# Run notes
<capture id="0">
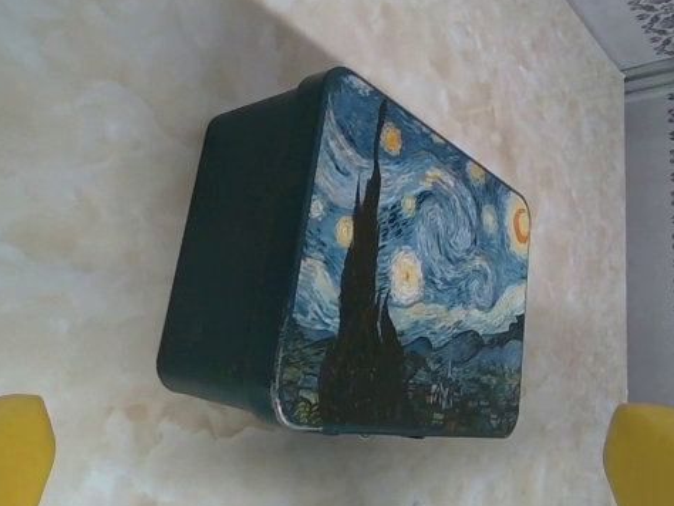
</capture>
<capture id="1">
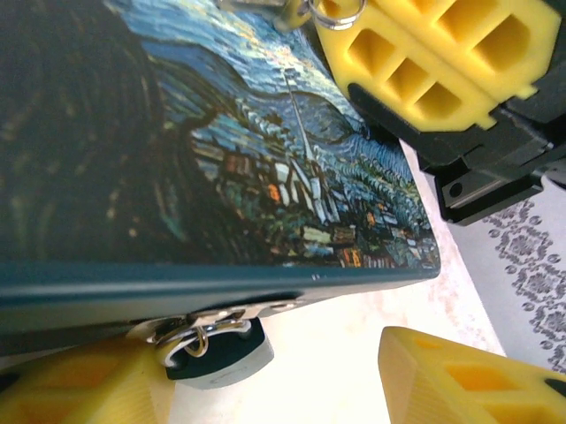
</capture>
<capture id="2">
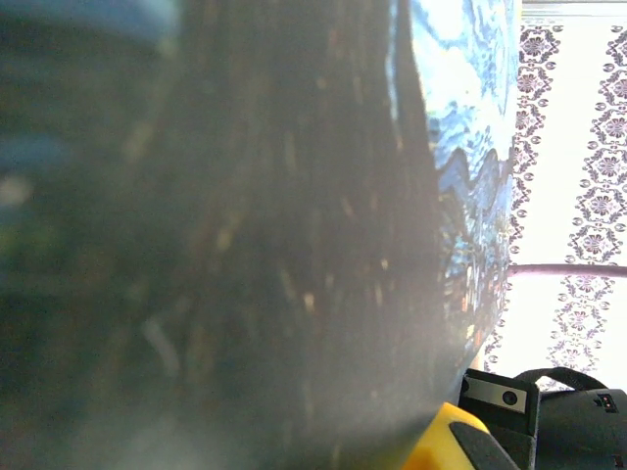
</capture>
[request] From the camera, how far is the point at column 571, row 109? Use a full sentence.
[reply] The depth of the point at column 571, row 109 is 59.6 cm.
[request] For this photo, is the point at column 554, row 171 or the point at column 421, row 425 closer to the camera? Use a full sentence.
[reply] In the comparison between the point at column 554, row 171 and the point at column 421, row 425, the closer to the camera is the point at column 421, row 425.
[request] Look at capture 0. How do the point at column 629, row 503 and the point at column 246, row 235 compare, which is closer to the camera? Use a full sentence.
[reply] The point at column 629, row 503 and the point at column 246, row 235 differ in depth, and the closer of them is the point at column 629, row 503.
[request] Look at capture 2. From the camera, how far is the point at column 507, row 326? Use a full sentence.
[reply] The point at column 507, row 326 sits 61.0 cm from the camera.
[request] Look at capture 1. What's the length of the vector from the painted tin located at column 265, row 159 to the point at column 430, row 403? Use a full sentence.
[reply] The distance of the painted tin located at column 265, row 159 from the point at column 430, row 403 is about 5.6 cm.
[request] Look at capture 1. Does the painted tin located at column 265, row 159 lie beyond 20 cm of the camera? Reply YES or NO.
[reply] NO
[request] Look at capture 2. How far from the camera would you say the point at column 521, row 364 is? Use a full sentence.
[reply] The camera sees the point at column 521, row 364 at a depth of 60.3 cm.
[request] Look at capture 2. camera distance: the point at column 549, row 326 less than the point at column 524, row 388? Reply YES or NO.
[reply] NO
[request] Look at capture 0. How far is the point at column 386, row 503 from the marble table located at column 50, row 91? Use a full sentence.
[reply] Measured in 3D, the distance from the point at column 386, row 503 to the marble table located at column 50, row 91 is 27.7 cm.
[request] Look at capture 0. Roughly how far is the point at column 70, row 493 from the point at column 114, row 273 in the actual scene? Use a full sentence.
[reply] The point at column 70, row 493 and the point at column 114, row 273 sit about 7.9 cm from each other.
